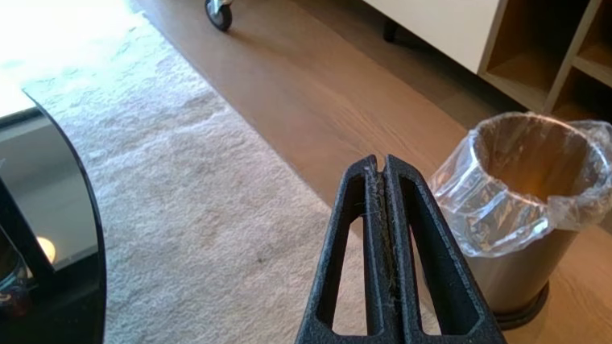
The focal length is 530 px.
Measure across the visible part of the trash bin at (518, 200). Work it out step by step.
Physical size ≈ 20.6 cm
Edges: (452, 153), (572, 238)
Apparent size = √((572 − 452)² + (238 − 153)²) = 147 px
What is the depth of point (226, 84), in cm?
132.1
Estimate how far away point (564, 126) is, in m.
0.79
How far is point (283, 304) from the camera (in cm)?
91.4
